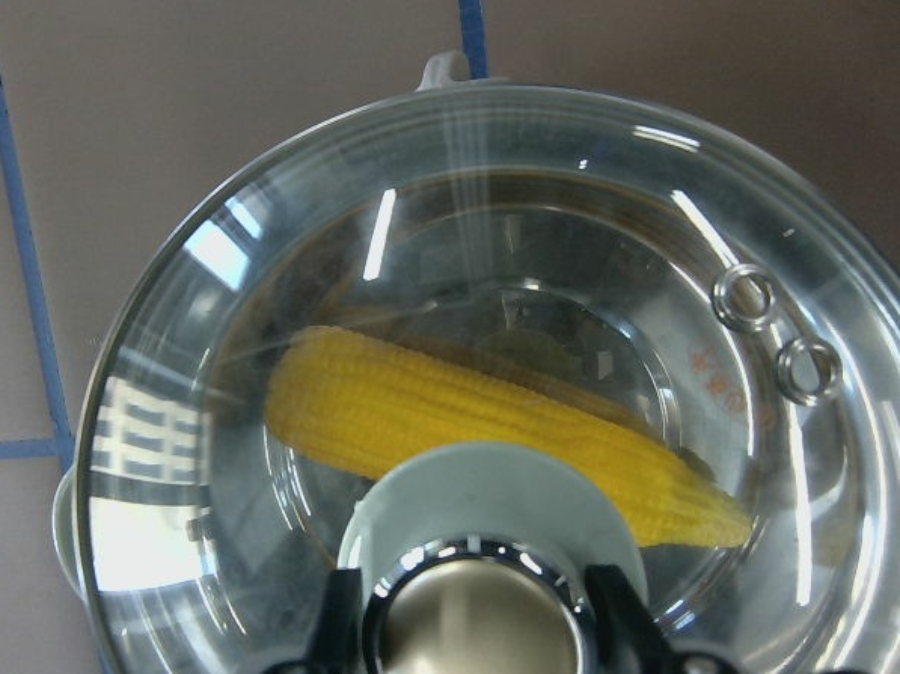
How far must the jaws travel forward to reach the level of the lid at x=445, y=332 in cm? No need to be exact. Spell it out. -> Eleven centimetres
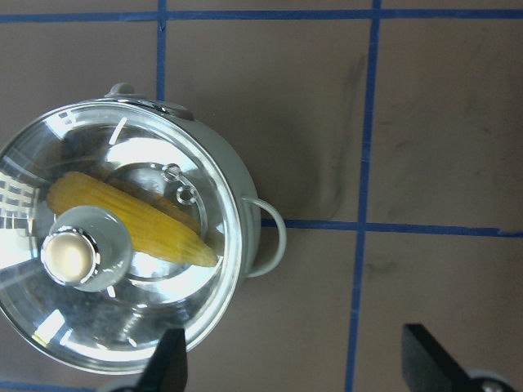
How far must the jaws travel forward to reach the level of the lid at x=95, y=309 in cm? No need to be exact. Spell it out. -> Twenty centimetres
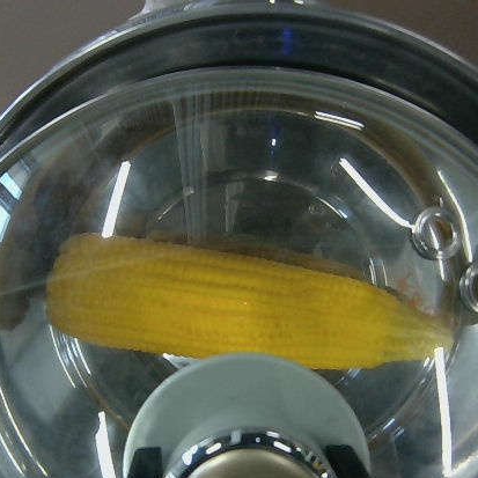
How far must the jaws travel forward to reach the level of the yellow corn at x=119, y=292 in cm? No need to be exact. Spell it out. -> Seven centimetres
